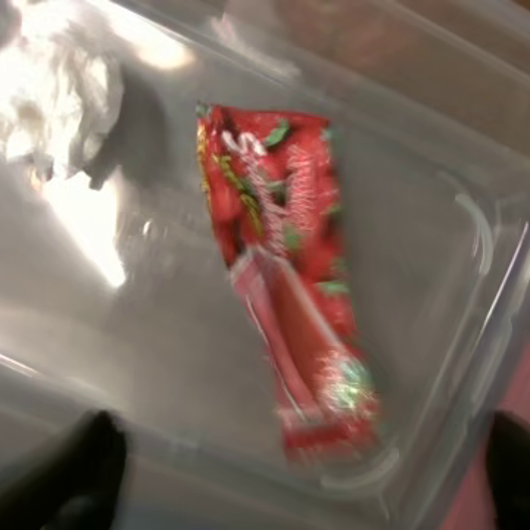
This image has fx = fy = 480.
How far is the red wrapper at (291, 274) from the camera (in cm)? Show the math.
True span ≈ 4.7 cm
Edges: (234, 285), (343, 266)
Span in pixels = √((343 − 234)² + (285 − 266)²) = 111 px
Distance = focal length × true span ÷ span in pixels = 480 × 4.7 ÷ 111 = 20.3 cm
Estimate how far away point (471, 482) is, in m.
0.221
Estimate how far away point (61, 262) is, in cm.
20.8
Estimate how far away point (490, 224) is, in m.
0.221
